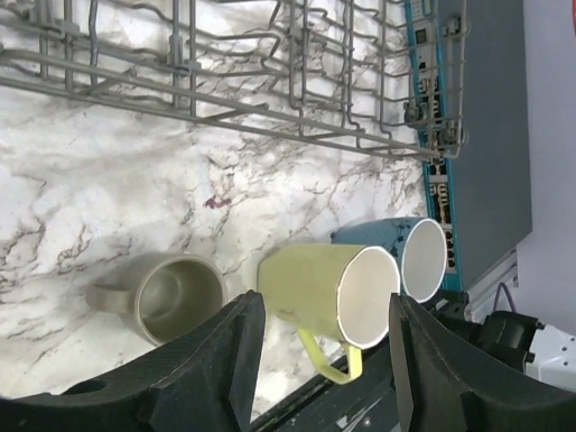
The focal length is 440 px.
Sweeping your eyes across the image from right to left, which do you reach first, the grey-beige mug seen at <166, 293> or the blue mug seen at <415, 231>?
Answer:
The blue mug
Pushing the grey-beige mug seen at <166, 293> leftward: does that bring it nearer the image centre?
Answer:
No
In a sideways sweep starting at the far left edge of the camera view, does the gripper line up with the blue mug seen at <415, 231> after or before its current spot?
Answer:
After
